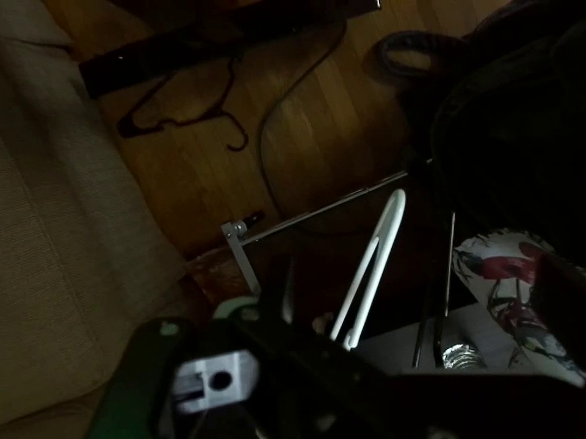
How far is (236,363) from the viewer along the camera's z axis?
0.114 metres

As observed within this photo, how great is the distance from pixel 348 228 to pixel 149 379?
36.12 inches

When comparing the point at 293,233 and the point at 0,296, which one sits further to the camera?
the point at 293,233

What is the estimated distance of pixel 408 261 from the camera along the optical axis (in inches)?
39.14

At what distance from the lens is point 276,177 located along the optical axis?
3.376 ft

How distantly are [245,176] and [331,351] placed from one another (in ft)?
3.153

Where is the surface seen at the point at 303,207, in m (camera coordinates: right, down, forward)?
(0.026, -0.029, 1.032)

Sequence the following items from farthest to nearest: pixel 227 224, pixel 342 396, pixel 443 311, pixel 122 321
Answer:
pixel 227 224, pixel 122 321, pixel 443 311, pixel 342 396

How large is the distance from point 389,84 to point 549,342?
75.9cm

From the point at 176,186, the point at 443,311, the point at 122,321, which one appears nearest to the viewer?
the point at 443,311

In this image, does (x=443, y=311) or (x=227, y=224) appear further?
(x=227, y=224)

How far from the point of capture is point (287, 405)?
0.097 m

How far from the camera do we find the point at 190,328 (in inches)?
4.32

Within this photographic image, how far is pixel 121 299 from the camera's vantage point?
785 millimetres

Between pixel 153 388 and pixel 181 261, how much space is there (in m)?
0.990

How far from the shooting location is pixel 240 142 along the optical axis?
102.7 centimetres

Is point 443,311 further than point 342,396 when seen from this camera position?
Yes

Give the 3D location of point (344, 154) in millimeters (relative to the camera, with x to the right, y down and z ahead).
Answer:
(116, -146, 998)

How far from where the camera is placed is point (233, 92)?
1.009m

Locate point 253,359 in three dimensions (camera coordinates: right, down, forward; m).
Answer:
(-0.009, 0.033, 0.107)

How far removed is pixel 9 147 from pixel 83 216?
0.492 ft

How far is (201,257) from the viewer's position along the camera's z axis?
1061mm

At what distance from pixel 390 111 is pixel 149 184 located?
0.576 m
